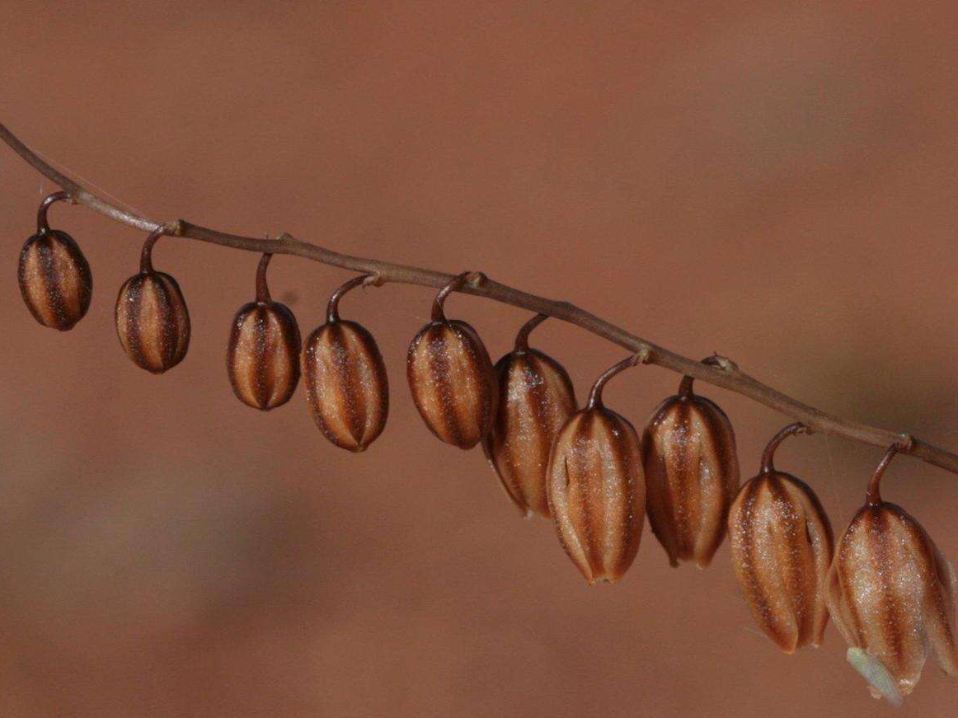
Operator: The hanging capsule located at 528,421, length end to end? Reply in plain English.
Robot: It comes to about 1.4 cm.
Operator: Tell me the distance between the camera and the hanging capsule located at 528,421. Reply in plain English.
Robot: Approximately 17.5 cm.
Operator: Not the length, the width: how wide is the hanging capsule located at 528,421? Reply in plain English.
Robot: Around 0.5 cm across.
